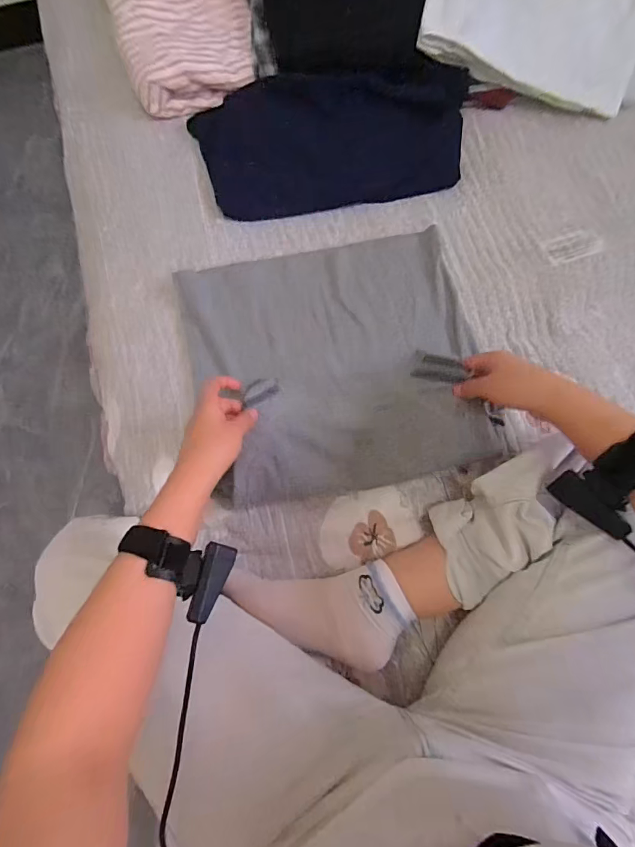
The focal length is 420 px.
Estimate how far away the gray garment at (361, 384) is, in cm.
54.1
